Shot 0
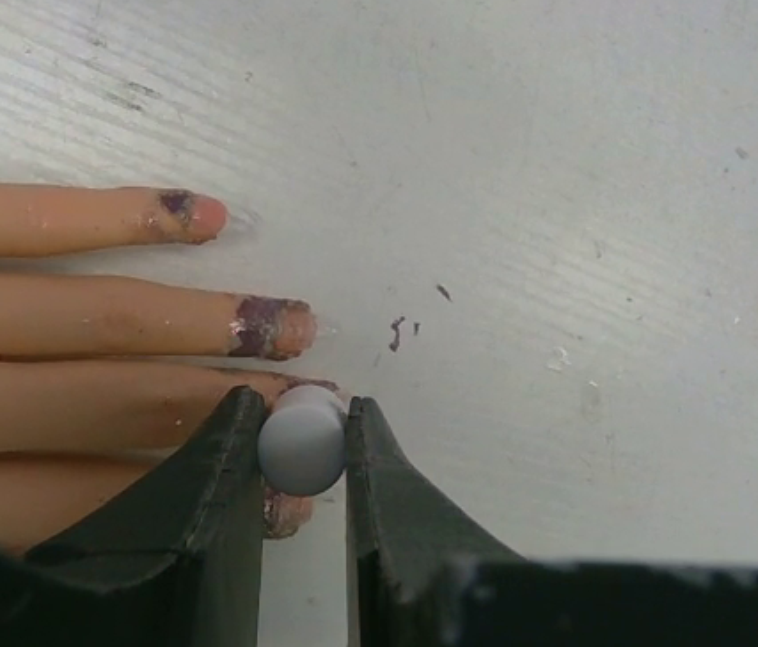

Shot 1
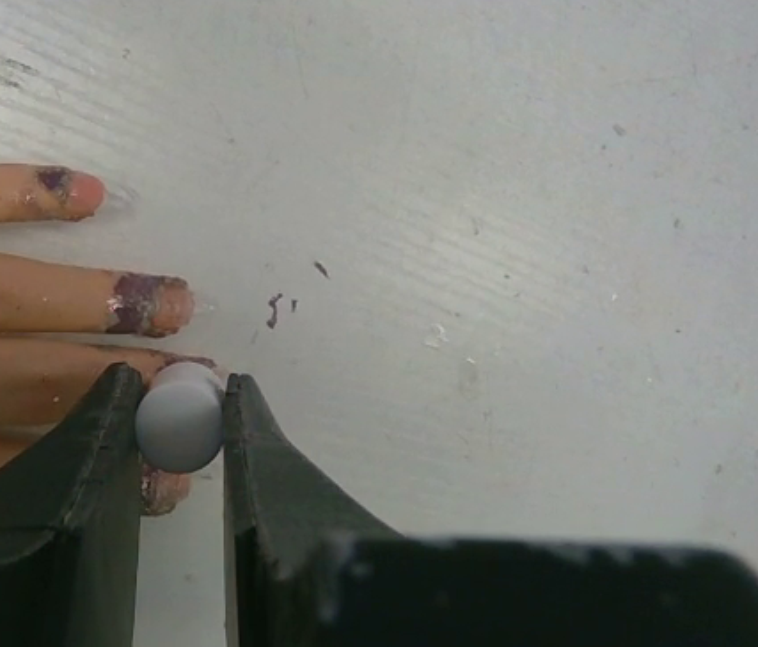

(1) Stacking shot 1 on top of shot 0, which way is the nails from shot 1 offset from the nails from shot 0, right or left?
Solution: Left
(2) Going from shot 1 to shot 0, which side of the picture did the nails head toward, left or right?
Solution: Right
